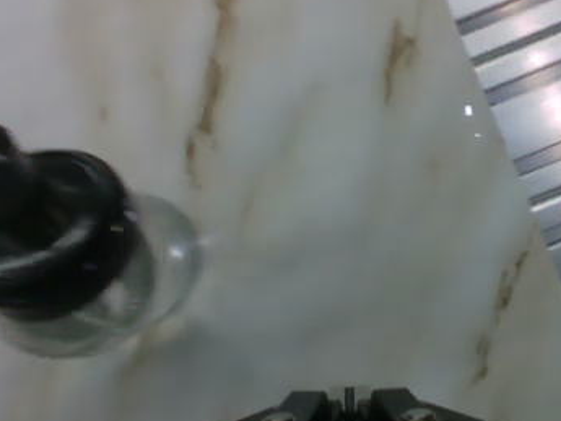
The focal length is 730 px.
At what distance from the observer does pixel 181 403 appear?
38.8cm

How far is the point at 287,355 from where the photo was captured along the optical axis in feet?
1.258

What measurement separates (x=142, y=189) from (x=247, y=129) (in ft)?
0.204

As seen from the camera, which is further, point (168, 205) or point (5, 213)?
point (168, 205)

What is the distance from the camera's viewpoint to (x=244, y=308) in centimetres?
38.5

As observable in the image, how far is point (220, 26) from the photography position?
383 mm

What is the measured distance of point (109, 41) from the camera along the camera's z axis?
387mm

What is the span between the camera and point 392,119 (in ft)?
1.237

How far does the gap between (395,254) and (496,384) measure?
0.283ft

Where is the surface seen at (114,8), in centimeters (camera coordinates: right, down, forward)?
(-8.4, -10.3, 38.6)

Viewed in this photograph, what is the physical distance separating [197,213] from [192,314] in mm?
52

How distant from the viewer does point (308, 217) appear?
0.381 metres

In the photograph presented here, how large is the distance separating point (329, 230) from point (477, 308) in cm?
8.8

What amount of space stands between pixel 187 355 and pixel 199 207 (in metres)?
0.076

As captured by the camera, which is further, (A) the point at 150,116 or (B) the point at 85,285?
(A) the point at 150,116

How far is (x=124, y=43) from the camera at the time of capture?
38.6 cm

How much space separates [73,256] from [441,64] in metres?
0.210

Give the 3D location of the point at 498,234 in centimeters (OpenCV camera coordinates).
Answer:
(11.4, 1.3, 37.5)

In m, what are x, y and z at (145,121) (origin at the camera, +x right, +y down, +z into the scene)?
(-0.069, -0.046, 0.386)

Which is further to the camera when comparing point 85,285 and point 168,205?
point 168,205

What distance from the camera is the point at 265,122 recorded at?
38.2 centimetres
